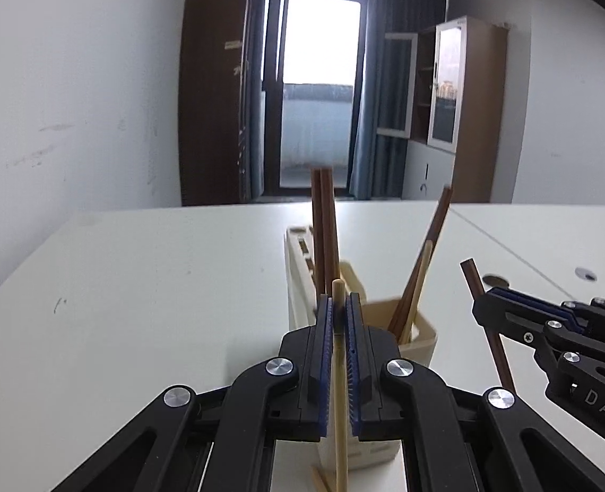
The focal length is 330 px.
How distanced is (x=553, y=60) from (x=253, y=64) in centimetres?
240.1

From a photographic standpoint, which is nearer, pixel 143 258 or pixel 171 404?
pixel 171 404

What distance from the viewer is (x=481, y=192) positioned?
6.796ft

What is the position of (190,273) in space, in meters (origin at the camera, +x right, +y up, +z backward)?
(-0.191, -0.048, -0.529)

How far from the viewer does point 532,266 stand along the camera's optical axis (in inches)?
21.68

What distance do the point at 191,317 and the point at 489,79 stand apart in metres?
2.266

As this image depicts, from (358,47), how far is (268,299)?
2.915m

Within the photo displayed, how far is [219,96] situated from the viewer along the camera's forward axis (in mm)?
1847

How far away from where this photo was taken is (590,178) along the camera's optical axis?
1.786 meters

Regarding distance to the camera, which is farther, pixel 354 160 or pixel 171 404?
pixel 354 160

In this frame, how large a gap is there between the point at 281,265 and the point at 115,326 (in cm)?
29.6

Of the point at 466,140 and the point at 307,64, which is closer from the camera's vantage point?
the point at 466,140

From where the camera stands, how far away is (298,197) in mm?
3104

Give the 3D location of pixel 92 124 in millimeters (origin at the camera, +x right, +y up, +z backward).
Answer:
(-732, 395, -886)

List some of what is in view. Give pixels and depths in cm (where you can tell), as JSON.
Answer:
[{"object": "light wooden chopstick", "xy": [342, 433]}, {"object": "cream utensil holder", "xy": [417, 335]}, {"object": "white table", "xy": [120, 300], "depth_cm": 44.6}]

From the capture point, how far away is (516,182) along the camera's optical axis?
1802 mm

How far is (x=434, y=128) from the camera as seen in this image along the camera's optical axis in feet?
7.144

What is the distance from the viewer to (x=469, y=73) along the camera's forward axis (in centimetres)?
170.9
